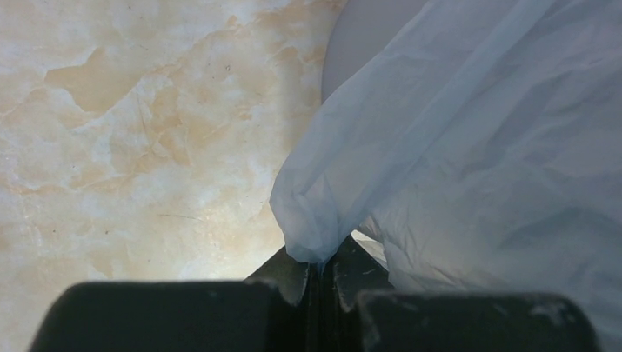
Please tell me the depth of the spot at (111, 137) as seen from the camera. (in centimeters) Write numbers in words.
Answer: twenty centimetres
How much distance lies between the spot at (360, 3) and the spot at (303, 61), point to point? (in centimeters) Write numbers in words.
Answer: five centimetres
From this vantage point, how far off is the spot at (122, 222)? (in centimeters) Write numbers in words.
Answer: twenty-two centimetres
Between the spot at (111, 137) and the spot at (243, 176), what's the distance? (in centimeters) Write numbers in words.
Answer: seven centimetres
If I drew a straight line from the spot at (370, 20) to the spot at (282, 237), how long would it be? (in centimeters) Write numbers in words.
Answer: fifteen centimetres
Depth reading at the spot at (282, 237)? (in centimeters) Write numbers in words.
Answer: twenty-five centimetres
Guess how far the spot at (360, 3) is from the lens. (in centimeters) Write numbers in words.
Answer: twenty-two centimetres
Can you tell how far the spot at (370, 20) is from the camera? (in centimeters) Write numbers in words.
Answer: twenty-two centimetres
